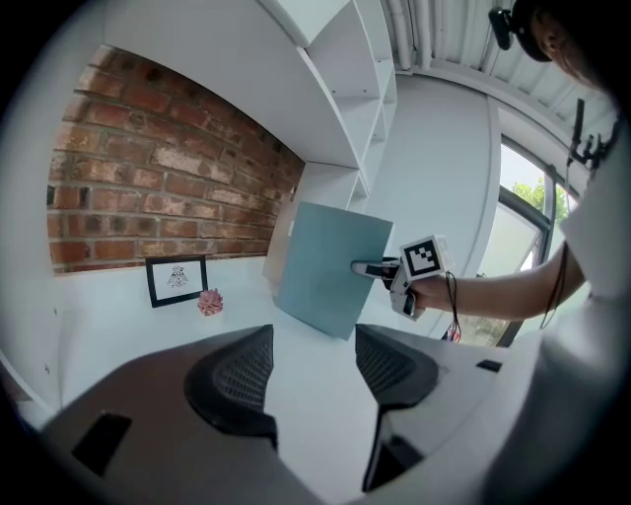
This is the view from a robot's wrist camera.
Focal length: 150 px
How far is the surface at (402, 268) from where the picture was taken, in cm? Approx. 24.6 centimeters.
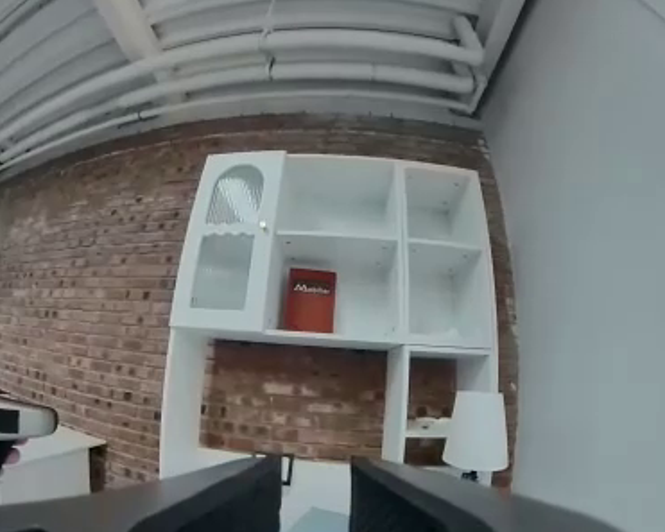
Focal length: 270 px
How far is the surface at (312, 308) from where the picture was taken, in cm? Approx. 94.4 centimeters.
